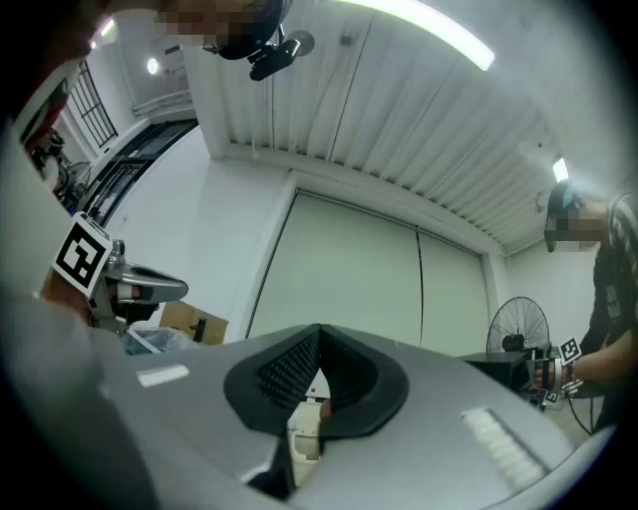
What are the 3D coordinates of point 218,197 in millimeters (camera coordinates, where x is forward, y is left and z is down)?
(1361, 1060, -550)

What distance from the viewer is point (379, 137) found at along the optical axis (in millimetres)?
1283

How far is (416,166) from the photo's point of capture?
1.447 meters

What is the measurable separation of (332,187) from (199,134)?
8.296ft

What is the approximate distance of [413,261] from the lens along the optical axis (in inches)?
65.76

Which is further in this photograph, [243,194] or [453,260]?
[453,260]

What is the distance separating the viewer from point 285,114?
4.015ft

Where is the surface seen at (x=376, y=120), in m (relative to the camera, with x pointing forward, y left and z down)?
(1.132, -0.552, -1.262)

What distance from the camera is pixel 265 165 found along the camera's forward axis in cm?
164.7

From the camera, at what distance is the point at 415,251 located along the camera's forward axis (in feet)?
5.712

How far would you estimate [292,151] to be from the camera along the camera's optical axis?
1638 millimetres

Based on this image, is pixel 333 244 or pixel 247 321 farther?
pixel 333 244

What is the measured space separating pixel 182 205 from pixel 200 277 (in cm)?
88.9

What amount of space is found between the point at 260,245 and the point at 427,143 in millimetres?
1943

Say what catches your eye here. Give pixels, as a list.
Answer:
- bin [302, 434]

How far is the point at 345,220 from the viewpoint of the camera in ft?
5.678

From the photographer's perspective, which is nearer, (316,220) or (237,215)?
(237,215)

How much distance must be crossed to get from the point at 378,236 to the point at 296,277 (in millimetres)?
1067
